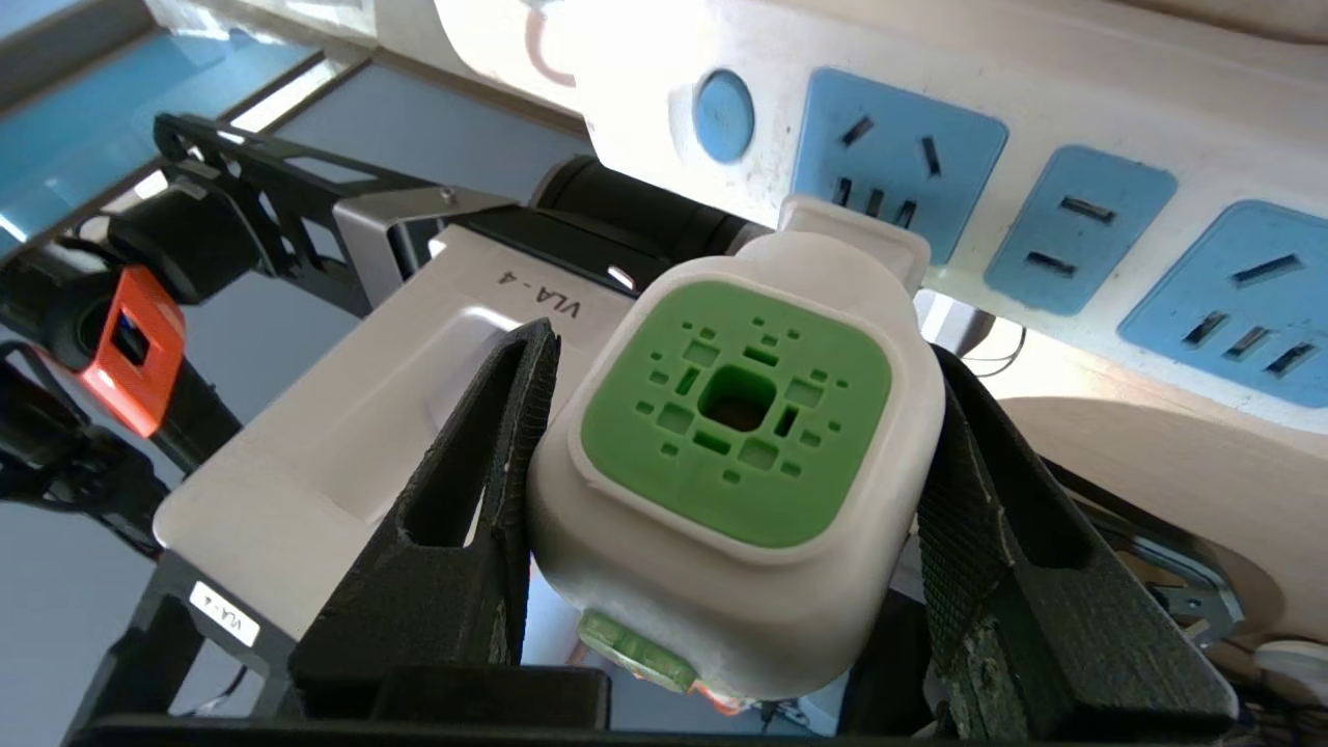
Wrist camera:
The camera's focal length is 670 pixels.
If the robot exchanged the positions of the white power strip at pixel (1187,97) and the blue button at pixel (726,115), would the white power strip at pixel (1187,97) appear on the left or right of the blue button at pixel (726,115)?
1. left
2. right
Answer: 1
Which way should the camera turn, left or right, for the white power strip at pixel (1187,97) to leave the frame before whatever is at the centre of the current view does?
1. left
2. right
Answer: 1
